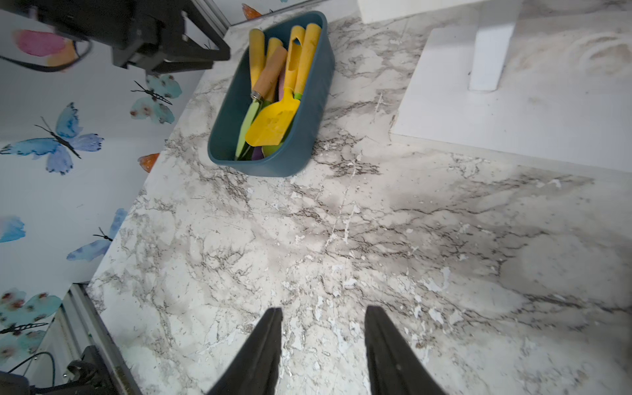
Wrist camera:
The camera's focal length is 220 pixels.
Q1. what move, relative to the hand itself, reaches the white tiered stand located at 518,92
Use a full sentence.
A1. Relative to the gripper's fingertips, the white tiered stand located at 518,92 is positioned 0.193 metres to the right, 0.076 metres up and 0.172 metres forward.

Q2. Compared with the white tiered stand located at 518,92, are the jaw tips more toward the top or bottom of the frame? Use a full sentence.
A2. The jaw tips are nearer the bottom of the frame than the white tiered stand located at 518,92.

